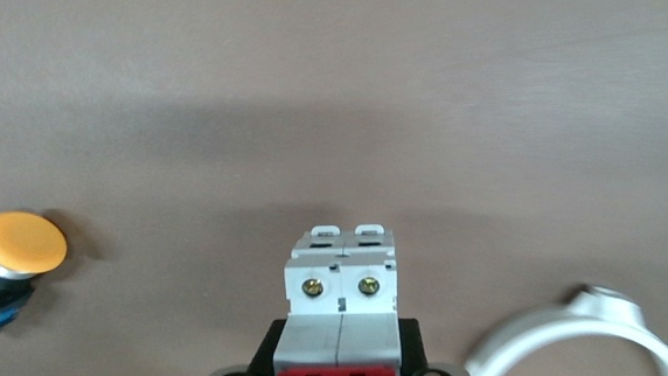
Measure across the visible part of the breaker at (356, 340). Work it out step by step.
Actual span ≈ 3.5 cm
Edge pixels: (279, 340), (399, 340)
Apparent span = 399 - 279 = 120 px
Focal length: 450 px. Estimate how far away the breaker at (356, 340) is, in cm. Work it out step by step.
Depth = focal length × actual span / apparent span = 450 × 3.5 / 120 = 13.1 cm
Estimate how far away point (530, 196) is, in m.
0.231
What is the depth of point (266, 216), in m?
0.241
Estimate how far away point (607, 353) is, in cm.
24.2
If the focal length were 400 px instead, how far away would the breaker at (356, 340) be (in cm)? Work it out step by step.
Depth = focal length × actual span / apparent span = 400 × 3.5 / 120 = 11.7 cm
